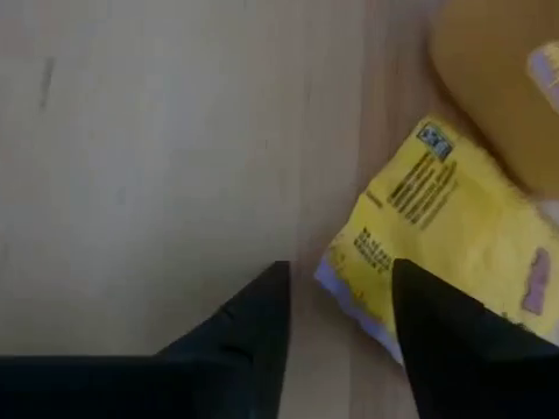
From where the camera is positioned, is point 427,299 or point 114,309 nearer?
point 427,299

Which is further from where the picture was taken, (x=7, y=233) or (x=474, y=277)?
(x=474, y=277)

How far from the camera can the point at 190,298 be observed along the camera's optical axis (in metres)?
0.103

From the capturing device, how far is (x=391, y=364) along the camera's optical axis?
0.114 m

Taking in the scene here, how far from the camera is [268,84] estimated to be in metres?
0.118

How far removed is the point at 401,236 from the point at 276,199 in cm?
4.0

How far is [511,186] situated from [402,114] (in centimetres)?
4.5

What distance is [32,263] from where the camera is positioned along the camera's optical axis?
96mm

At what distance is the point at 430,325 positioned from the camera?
0.075m

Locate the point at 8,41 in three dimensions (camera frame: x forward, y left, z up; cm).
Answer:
(10.2, 7.1, 4.4)

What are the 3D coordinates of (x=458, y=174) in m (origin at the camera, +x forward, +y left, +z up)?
(0.122, -0.059, 0.012)

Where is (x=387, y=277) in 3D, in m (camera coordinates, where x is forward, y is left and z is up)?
(0.113, -0.033, -0.021)

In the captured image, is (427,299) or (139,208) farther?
(139,208)

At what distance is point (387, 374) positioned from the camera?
0.372 feet

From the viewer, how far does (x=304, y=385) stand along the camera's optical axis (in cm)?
10.7

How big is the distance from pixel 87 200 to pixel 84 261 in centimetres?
1.6

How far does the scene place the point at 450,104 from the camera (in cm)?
13.4

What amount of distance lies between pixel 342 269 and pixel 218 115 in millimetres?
58

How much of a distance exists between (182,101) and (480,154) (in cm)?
9.8

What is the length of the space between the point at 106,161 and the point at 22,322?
44 mm

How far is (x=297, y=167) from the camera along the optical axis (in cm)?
11.6
